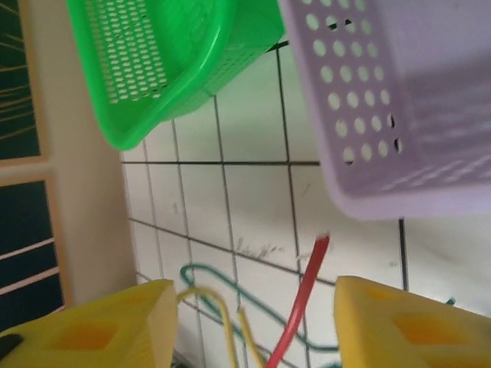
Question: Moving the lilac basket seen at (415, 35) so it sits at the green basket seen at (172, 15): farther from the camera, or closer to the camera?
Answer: farther

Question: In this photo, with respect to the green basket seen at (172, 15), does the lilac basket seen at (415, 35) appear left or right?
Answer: right

